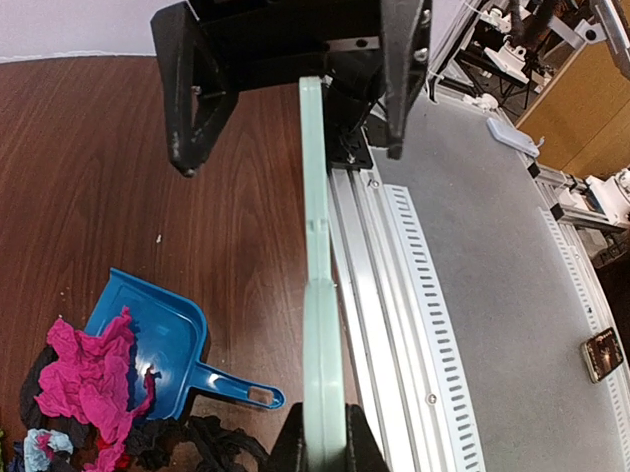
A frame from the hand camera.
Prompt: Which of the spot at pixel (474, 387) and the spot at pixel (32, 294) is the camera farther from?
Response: spot at pixel (474, 387)

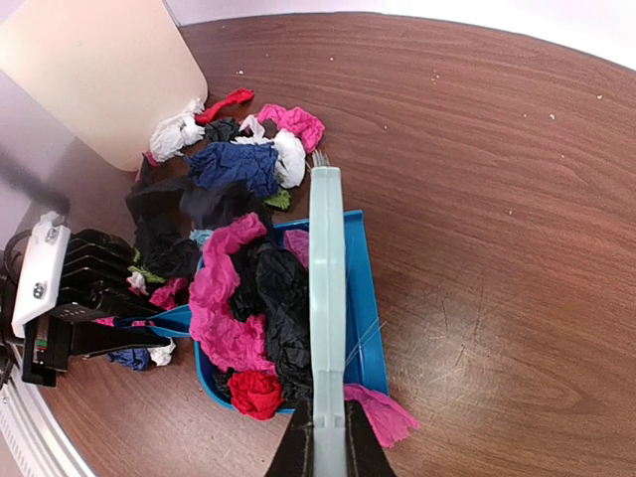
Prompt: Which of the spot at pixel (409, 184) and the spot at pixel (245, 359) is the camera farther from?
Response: spot at pixel (409, 184)

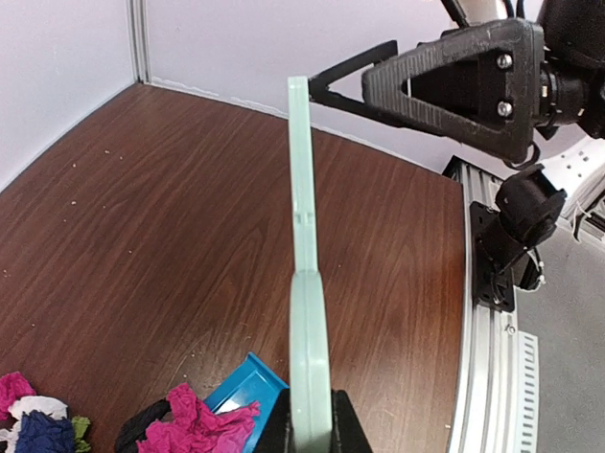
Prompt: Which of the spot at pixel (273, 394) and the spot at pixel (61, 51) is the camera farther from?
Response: spot at pixel (61, 51)

